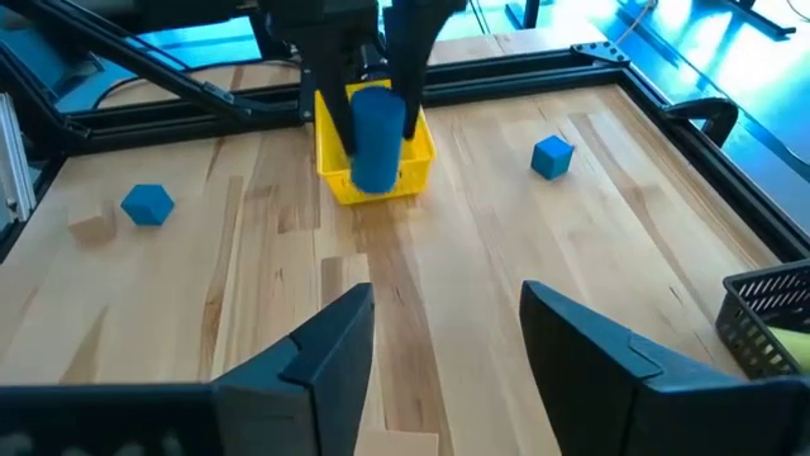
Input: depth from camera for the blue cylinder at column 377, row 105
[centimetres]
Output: 22.1 cm.
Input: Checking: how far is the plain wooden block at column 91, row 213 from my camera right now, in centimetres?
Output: 42.8 cm.
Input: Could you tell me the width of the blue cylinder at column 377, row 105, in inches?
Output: Somewhere near 1.0 in.
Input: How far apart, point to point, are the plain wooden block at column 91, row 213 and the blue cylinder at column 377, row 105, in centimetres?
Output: Straight line: 38.3 cm.
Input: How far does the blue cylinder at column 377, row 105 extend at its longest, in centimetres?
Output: close to 6.3 cm
